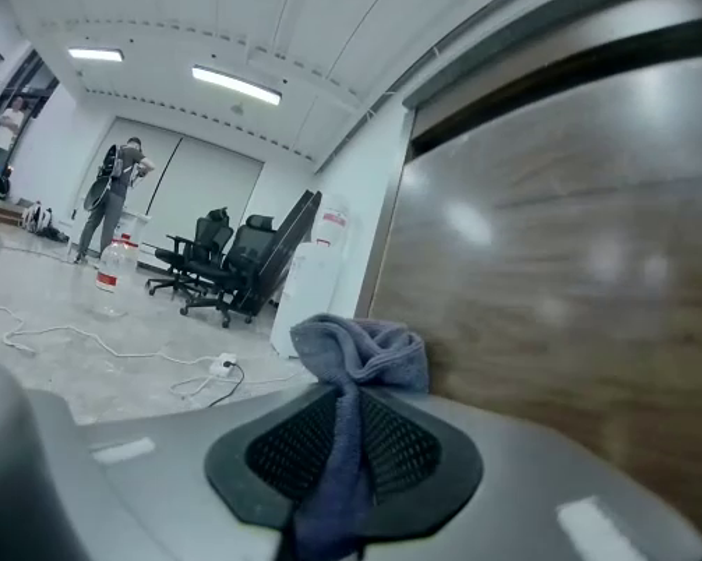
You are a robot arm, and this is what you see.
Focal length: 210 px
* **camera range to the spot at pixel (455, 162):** 0.3 feet
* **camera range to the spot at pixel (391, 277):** 0.4 feet
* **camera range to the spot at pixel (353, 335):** 0.4 feet
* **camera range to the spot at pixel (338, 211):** 4.8 feet
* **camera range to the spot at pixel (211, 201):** 9.6 feet
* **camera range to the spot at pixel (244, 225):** 6.7 feet
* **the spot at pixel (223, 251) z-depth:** 9.0 feet
